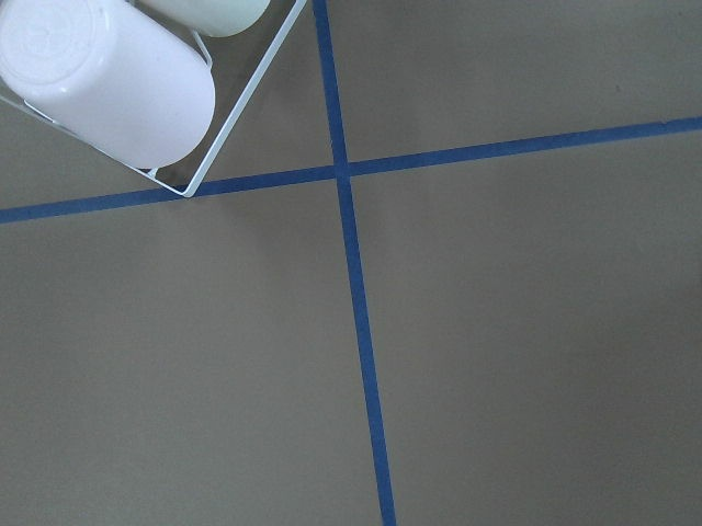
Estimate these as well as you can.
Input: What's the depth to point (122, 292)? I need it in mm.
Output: 366 mm.
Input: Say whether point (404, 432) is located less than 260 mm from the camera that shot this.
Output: No.
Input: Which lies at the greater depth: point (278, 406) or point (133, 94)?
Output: Point (278, 406).
